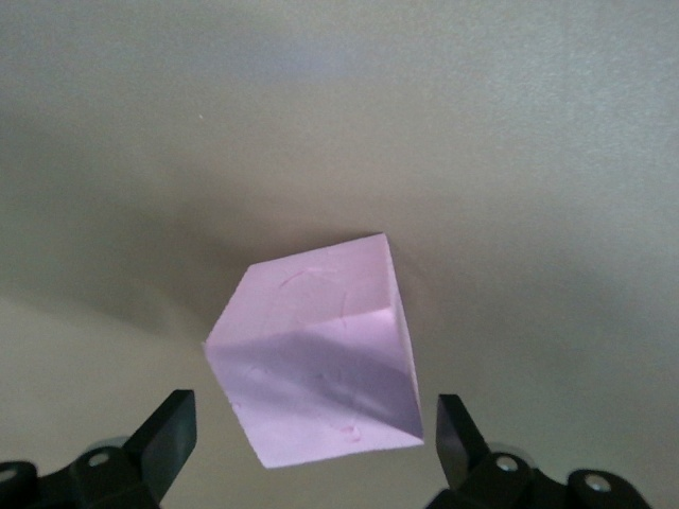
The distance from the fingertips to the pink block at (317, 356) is 51 millimeters.
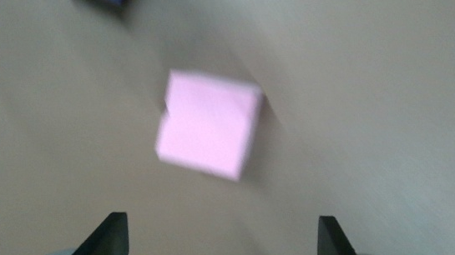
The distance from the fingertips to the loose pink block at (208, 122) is 80 millimeters.
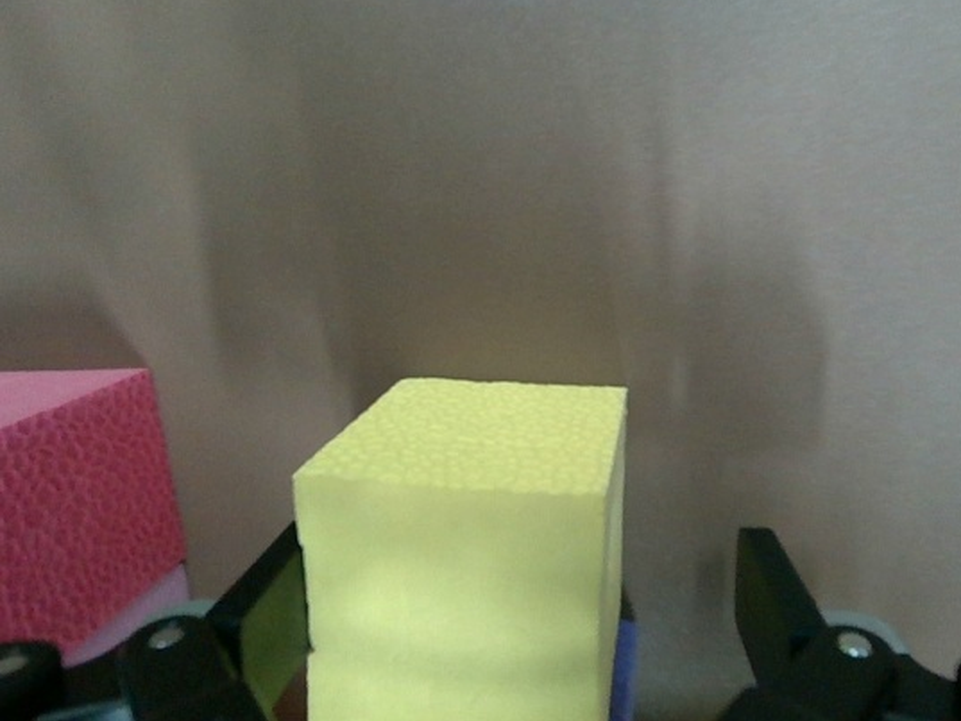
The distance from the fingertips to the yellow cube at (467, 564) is 41 millimeters.
